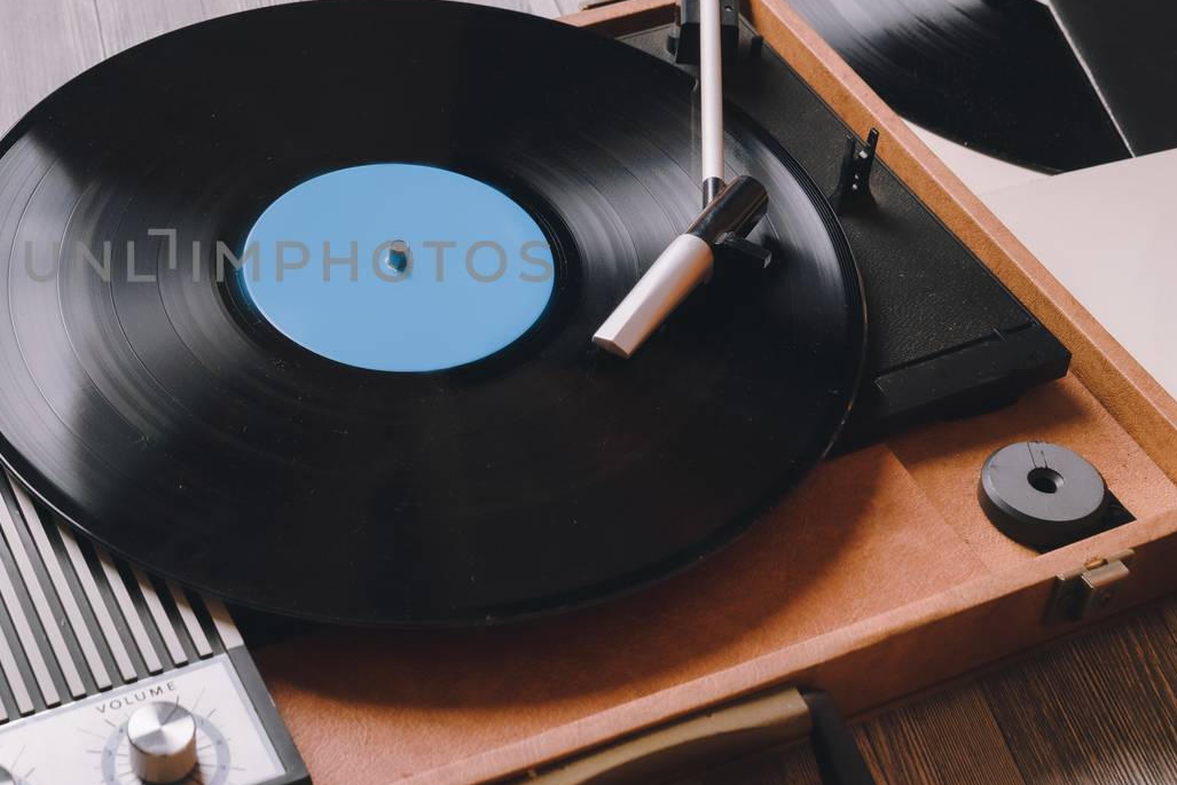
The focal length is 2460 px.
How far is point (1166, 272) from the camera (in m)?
0.910
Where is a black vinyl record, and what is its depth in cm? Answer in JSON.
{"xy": [358, 439], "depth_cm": 73.6}
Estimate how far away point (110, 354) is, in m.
0.761
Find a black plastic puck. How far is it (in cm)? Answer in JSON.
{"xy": [1044, 496], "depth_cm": 75.7}
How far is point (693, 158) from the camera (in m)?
0.825
